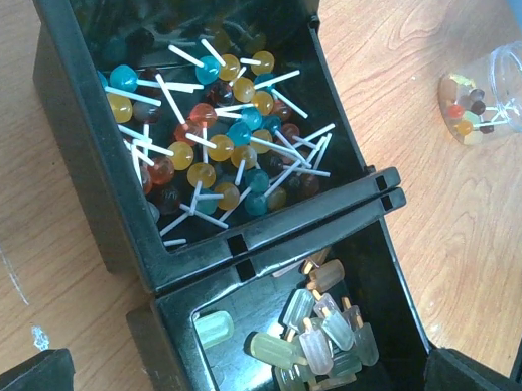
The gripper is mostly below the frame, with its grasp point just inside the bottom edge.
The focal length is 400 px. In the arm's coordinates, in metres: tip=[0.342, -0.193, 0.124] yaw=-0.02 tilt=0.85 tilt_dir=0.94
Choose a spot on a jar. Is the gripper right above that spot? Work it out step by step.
Jar: pixel (496, 97)
Going straight down, the gripper lands at: (191, 363)
Gap right in the image: about 0.307 m
Gap up in the image: about 0.212 m
Image right, in the arm's axes = (cos(yaw), sin(yaw)) = (cos(-0.02), sin(-0.02)) = (1.000, -0.020)
Image up, in the arm's axes = (-sin(yaw), cos(yaw)) = (0.020, 1.000)
Move = gap right * image right + gap up * image up = 0.307 * (1.000, -0.020) + 0.212 * (0.020, 1.000) = (0.311, 0.206) m
New position = tip + move = (0.342, -0.193) + (0.311, 0.206) = (0.653, 0.013) m
Distance to move = sqrt(0.311^2 + 0.206^2) = 0.373 m
Lined up (within 0.02 m)? 0.373 >= 0.02, so no
